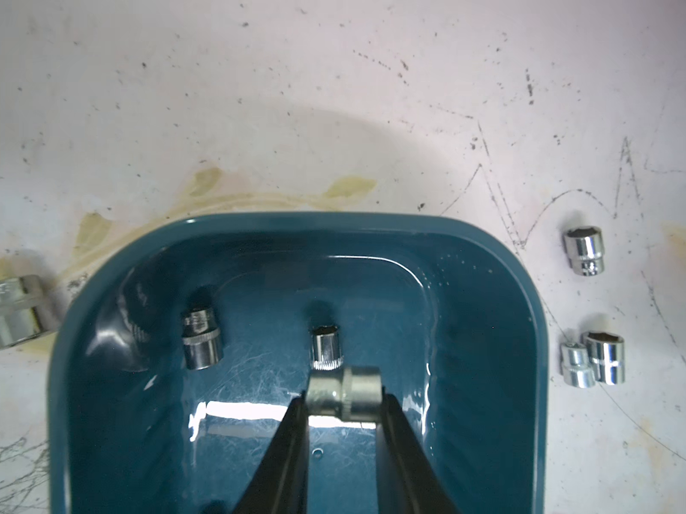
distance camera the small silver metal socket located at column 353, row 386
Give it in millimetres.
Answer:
87 millimetres.
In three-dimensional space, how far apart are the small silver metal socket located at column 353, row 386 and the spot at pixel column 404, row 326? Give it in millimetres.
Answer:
86 millimetres.
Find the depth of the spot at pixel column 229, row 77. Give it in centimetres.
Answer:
14.4 centimetres.
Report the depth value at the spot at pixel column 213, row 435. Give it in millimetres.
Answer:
154 millimetres.
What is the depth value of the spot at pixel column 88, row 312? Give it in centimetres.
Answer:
8.2 centimetres.
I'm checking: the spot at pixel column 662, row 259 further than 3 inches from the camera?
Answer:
Yes.
